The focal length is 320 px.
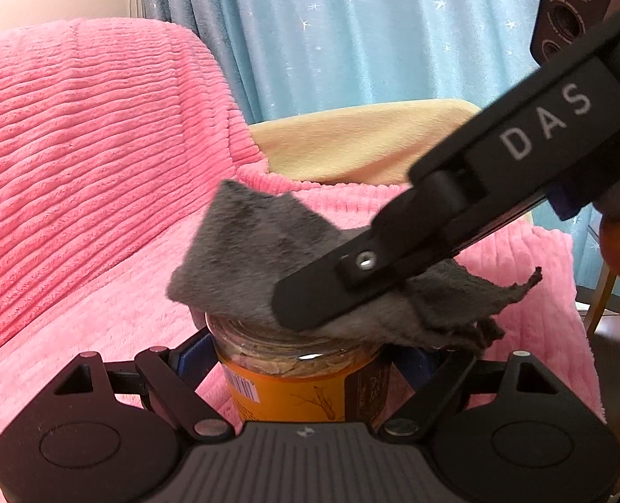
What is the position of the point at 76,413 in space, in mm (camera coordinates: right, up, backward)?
(-54, -37, -53)

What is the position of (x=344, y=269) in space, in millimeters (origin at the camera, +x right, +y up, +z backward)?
(9, -5, -88)

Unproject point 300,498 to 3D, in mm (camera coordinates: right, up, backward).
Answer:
(-2, -40, -41)

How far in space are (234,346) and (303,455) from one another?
0.06m

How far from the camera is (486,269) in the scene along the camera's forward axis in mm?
295

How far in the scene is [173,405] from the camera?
0.07 meters

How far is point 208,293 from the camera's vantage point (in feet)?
0.34

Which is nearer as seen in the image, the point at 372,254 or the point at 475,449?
the point at 475,449

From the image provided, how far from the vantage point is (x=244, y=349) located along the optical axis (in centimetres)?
10.4

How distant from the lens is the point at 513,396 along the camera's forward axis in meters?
0.06

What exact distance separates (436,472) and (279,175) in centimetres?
60.4

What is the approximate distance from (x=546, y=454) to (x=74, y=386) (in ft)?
0.40

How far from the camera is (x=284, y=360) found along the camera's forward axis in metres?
0.10

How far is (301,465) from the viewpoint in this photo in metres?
0.05

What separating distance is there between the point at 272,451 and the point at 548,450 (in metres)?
0.06

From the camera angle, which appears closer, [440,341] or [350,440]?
[350,440]

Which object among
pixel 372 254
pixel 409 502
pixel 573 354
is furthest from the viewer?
pixel 573 354

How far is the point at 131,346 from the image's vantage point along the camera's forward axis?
263 millimetres

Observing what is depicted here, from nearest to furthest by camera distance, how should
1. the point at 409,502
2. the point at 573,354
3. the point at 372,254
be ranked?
the point at 409,502 < the point at 372,254 < the point at 573,354

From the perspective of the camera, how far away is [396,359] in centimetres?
12.1

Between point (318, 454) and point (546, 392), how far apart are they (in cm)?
6.3

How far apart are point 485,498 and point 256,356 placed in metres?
0.08
